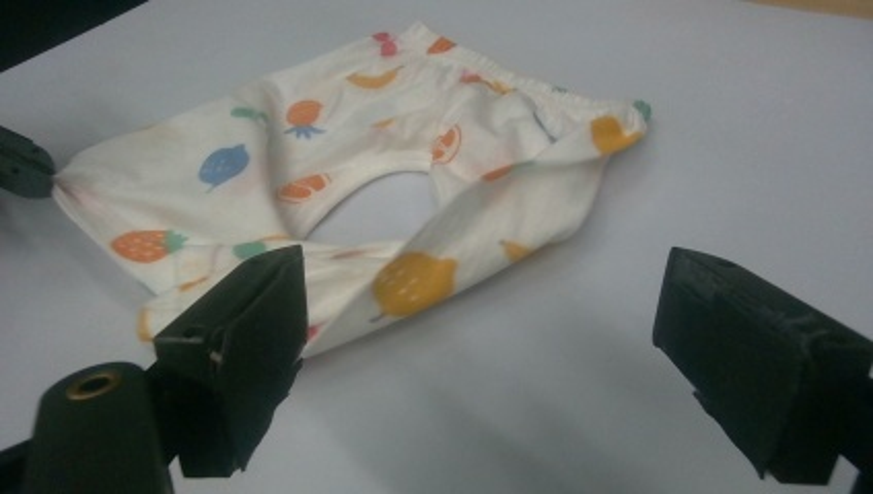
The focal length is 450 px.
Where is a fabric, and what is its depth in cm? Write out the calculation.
Pixel: (206, 190)
Edges: (137, 277), (583, 97)
Size in pixels = √((583 - 137)² + (277 - 97)²) = 481 px
True size ≈ 26.0 cm
Distance = focal length × true size / size in pixels = 450 × 26.0 / 481 = 24.3 cm
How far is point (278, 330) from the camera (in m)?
0.08
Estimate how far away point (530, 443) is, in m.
0.16
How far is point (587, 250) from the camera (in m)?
0.20
